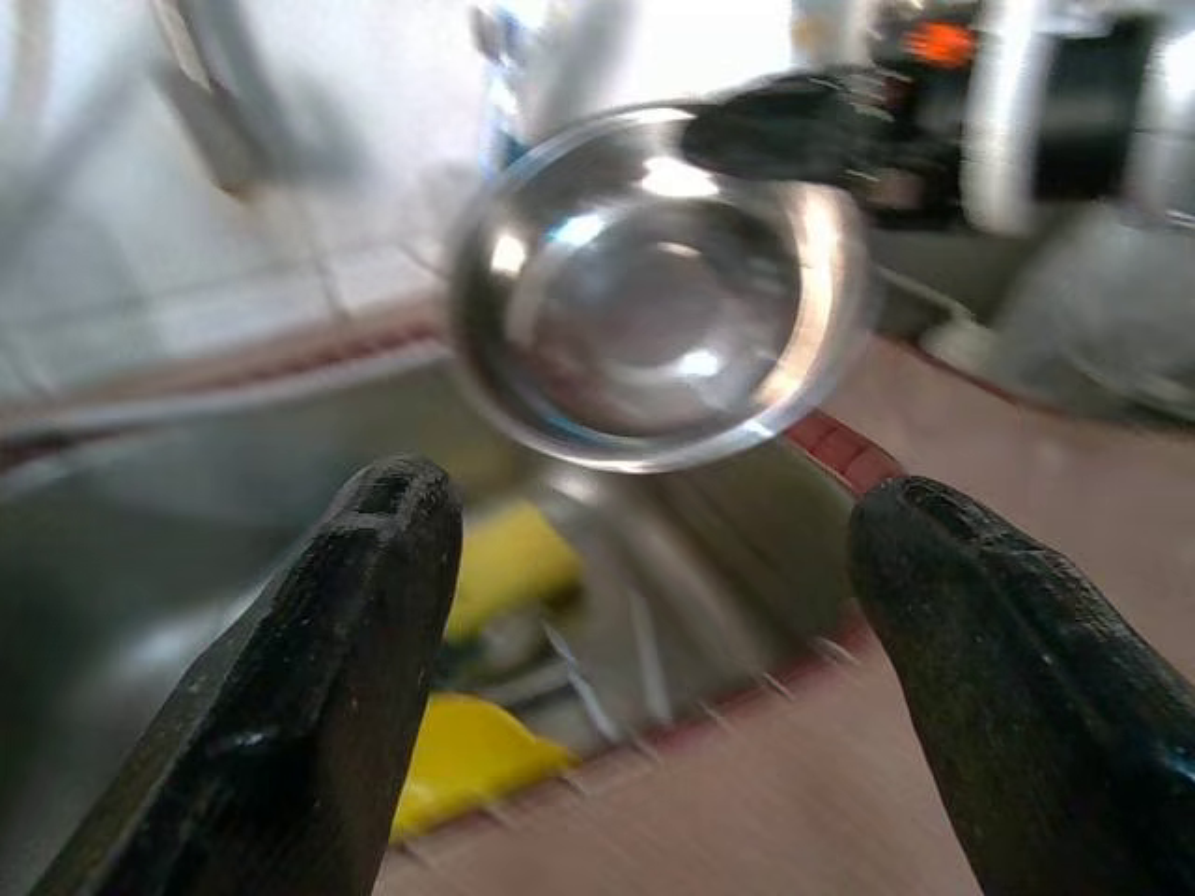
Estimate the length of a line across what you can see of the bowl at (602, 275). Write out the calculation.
Real size ≈ 13.5 cm
Opposite edges: (474, 207), (824, 392)
Size in the image = √((824 - 474)² + (392 - 207)²) = 396 px
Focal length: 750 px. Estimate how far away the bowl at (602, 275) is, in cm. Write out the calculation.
Depth = focal length × real size / size in the image = 750 × 13.5 / 396 = 25.6 cm
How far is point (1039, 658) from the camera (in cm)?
6.5
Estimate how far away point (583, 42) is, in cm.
50.0
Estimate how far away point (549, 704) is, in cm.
41.3
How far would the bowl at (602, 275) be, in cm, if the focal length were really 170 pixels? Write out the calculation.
Depth = focal length × real size / size in the image = 170 × 13.5 / 396 = 5.8 cm
